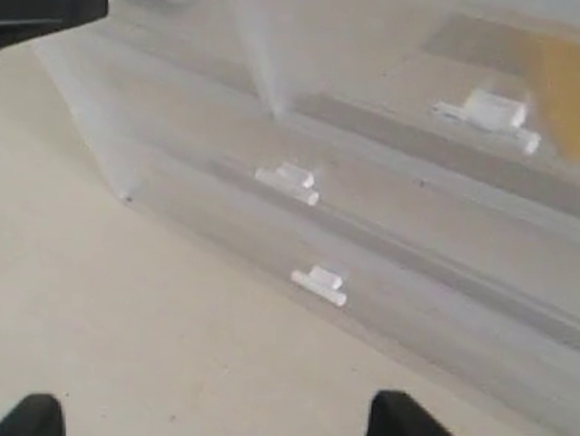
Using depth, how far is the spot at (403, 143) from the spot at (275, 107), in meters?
0.055 meters
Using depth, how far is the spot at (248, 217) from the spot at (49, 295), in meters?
0.150 meters
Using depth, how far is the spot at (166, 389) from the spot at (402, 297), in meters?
0.136 meters
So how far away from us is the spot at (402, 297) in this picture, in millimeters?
340 millimeters
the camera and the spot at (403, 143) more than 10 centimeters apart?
yep
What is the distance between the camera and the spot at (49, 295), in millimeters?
455 millimeters
